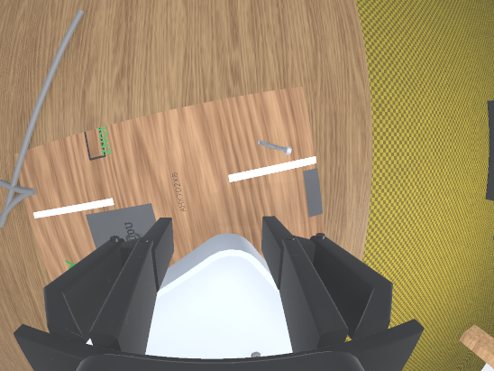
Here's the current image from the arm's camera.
In the plane at right angles to the fingers, the tool must move to align with the bolt by 2.0 inches to the right and 2.1 inches up.
Measured from the fingertips in the gripper frame, the spot at (x=36, y=236) lies 7.5 inches to the left, 1.5 inches down and 2.1 inches forward.
Lining the jaws up with the tray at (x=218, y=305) requires a translation of 0.1 inches to the right and 3.9 inches down.
The lateral offset of the spot at (x=279, y=186) from the gripper fingertips is 2.2 inches to the right.
The remaining forward travel before the fingers are even with the tray is 2.2 inches.
In the photo, the spot at (x=9, y=133) is found to the left of the gripper.
Measured along the approach axis, the fingertips are short of the bolt by 2.3 inches.
